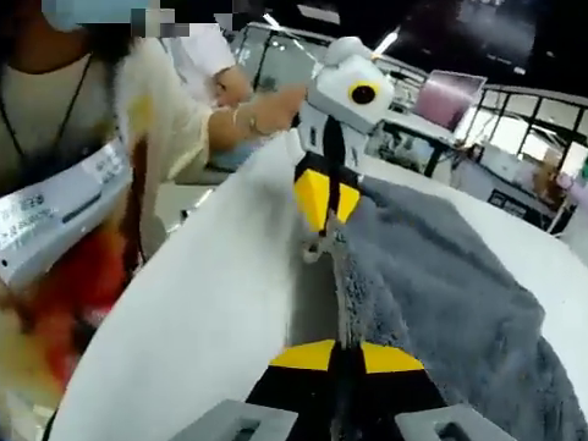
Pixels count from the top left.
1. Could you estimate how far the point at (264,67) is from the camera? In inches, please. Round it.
212in from the camera.
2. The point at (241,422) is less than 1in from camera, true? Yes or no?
No
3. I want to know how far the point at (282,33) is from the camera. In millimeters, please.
I'd estimate 4930mm.
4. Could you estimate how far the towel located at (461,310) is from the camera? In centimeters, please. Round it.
Somewhere near 20cm.
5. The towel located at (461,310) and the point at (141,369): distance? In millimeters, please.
Best guess: 267mm.
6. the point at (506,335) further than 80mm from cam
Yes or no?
Yes
